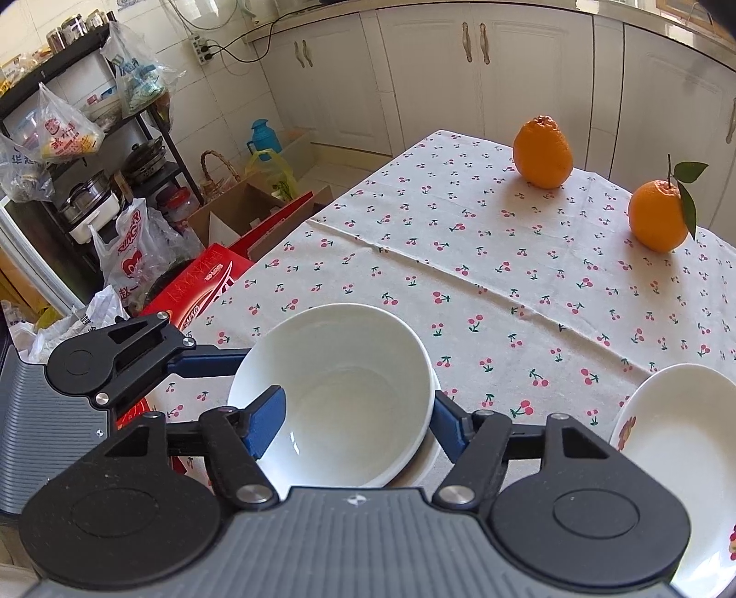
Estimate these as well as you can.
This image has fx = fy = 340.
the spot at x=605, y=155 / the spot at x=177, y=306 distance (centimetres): 120.4
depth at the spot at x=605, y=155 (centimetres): 74.2
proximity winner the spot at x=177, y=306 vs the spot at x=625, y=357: spot at x=625, y=357
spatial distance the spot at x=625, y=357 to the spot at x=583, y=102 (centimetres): 89.7
